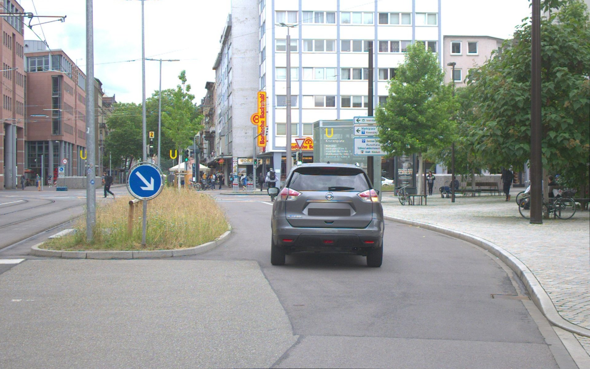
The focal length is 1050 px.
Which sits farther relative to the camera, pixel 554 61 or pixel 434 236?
pixel 554 61

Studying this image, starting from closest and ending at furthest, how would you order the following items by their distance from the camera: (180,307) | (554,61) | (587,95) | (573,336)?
(573,336)
(180,307)
(587,95)
(554,61)

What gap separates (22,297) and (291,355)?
4.91 meters

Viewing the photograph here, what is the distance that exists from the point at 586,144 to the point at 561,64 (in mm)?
2810

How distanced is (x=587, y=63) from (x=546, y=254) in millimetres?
14254

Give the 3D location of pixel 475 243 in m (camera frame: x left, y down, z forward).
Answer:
(-4.05, 1.38, 23.34)

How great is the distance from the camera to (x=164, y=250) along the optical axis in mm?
18528

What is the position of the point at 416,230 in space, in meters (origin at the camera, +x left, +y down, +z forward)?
(-3.34, 1.33, 28.60)

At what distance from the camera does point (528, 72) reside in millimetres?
32285

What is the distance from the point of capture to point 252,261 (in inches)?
734

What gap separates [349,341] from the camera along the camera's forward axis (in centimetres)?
941

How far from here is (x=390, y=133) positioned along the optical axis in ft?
166

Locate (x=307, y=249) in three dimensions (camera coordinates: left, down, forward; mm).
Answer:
(-226, 1056, 16317)

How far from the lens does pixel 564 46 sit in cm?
3143

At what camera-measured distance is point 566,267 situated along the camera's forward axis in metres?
16.6

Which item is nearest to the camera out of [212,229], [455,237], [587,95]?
[212,229]

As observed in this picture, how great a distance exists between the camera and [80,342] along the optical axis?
9122 millimetres

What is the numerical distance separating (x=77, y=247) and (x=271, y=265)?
3.94m

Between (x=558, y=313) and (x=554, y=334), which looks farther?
(x=558, y=313)

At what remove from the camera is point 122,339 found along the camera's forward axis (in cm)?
940

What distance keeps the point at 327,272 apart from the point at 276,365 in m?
7.99

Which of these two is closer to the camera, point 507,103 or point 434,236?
point 434,236

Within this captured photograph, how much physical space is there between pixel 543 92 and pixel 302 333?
21869 millimetres
